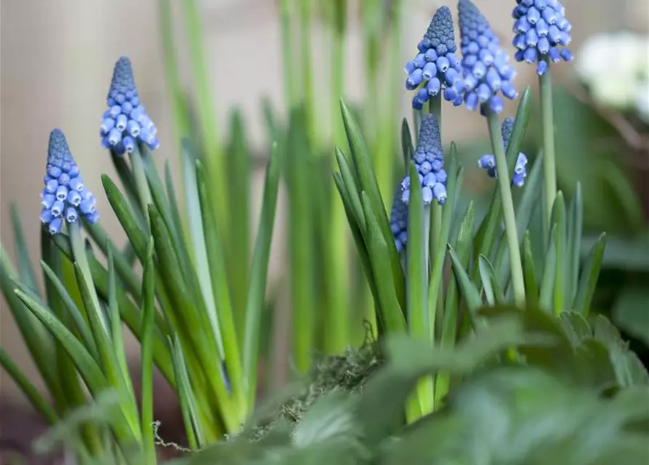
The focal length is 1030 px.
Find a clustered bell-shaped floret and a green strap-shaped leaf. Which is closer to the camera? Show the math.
Clustered bell-shaped floret: at (64, 188), depth ≈ 40.1 cm
Green strap-shaped leaf: at (260, 275), depth ≈ 47.9 cm
Compare the depths: 40.1 < 47.9
Answer: clustered bell-shaped floret
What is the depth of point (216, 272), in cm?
46.0
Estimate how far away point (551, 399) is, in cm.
31.3
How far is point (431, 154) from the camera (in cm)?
39.3
